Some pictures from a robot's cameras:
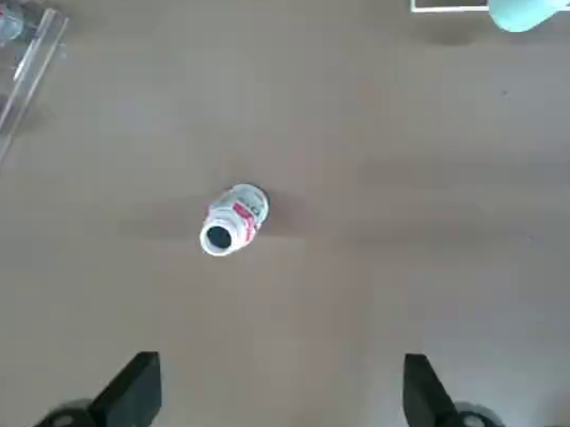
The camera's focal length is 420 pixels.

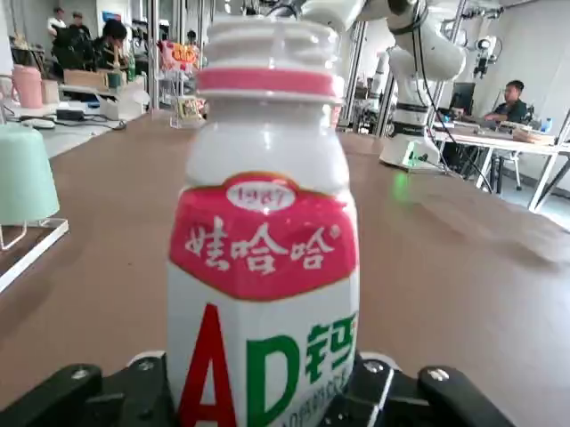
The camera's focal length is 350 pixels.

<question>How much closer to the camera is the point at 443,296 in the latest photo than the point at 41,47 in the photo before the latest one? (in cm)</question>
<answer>13.5 centimeters</answer>
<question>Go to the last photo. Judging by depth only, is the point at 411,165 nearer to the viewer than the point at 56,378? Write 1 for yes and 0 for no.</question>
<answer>0</answer>
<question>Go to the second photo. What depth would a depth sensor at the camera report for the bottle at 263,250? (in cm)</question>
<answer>7.8 centimeters</answer>
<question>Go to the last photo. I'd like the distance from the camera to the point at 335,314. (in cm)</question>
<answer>9.1 centimeters</answer>
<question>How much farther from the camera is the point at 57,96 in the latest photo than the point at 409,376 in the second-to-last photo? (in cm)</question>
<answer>147.2 centimeters</answer>
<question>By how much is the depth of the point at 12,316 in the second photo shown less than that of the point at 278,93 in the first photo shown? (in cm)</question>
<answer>26.5 centimeters</answer>
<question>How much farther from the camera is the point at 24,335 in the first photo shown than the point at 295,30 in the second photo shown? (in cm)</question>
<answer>60.6 centimeters</answer>
